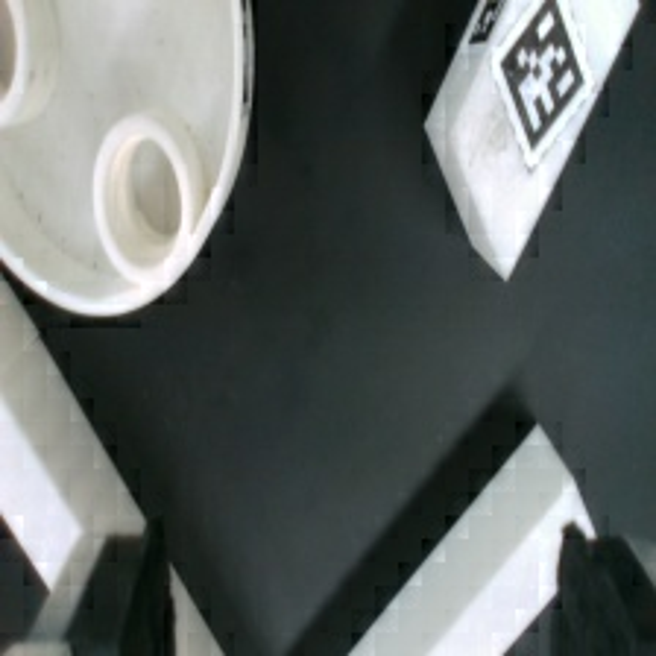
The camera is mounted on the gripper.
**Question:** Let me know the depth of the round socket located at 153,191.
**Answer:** 7.1 inches

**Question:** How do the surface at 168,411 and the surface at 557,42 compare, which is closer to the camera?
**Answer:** The surface at 557,42

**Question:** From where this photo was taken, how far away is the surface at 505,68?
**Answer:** 5.9 inches

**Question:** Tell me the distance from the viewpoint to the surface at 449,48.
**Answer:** 7.1 inches

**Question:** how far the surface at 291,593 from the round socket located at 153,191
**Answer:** 4.6 inches

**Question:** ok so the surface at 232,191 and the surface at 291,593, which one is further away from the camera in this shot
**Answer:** The surface at 291,593

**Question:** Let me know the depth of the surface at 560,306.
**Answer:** 7.8 inches

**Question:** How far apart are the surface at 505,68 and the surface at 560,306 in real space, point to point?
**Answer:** 3.1 inches

